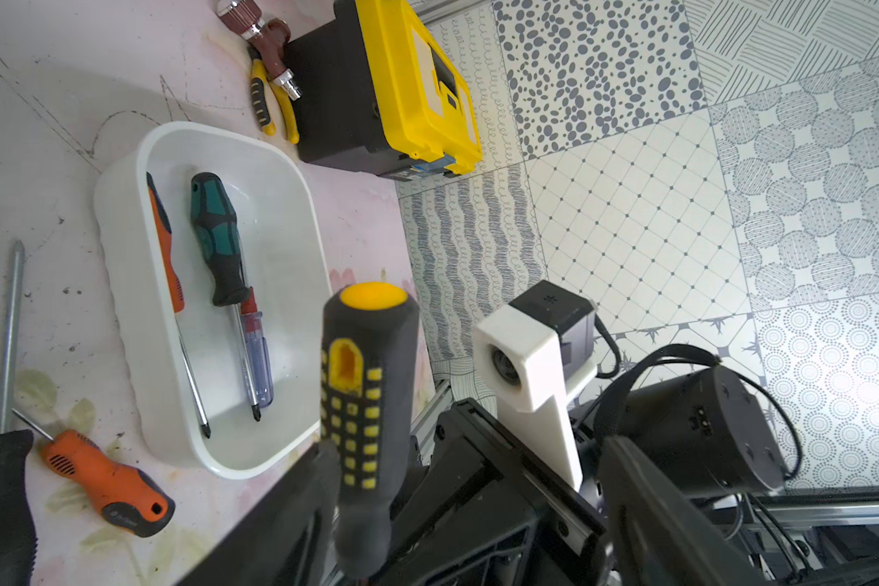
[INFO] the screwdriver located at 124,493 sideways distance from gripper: left by 0.21 m
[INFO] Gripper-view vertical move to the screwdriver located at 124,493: down
